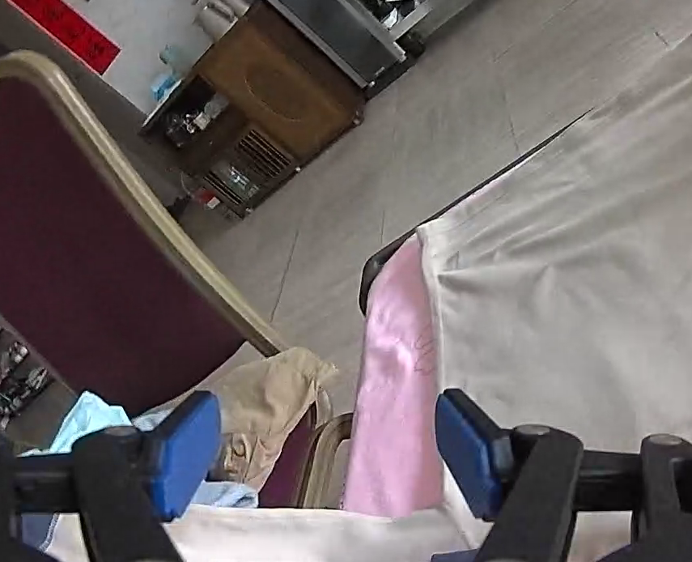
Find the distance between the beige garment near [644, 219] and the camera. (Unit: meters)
Looks like 0.43 m.
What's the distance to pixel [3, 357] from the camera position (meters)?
That's 4.06 m.
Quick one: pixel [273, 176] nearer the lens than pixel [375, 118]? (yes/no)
no
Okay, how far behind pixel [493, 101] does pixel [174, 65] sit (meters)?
Looks like 0.96 m.
